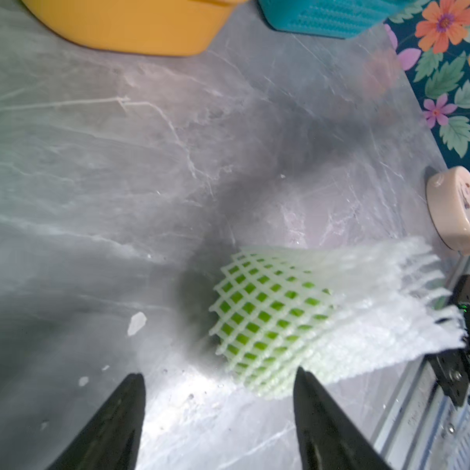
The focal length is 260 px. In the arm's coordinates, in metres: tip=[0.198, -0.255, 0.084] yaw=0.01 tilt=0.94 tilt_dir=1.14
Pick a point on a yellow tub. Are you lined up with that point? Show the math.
Yellow tub: pixel (141, 26)
Spot straight below the gripper: (162, 368)
Offset right in the picture ≈ -0.041 m
Offset up in the picture ≈ 0.185 m
Picture right, in the arm's axes = (cos(yaw), sin(yaw)) = (cos(0.01), sin(0.01)) = (1.000, 0.010)
Picture up, in the arm's axes = (-sin(yaw), cos(yaw)) = (-0.010, 1.000)
Move = offset right × picture right + offset up × picture up = -0.041 × (1.000, 0.010) + 0.185 × (-0.010, 1.000) = (-0.043, 0.185) m
Goal = tip + move = (0.198, -0.255) + (-0.043, 0.185) = (0.155, -0.070) m
Length of the move = √((-0.043)² + 0.185²) = 0.190 m
Lined up (within 0.02 m)? 0.190 ≥ 0.02, so no
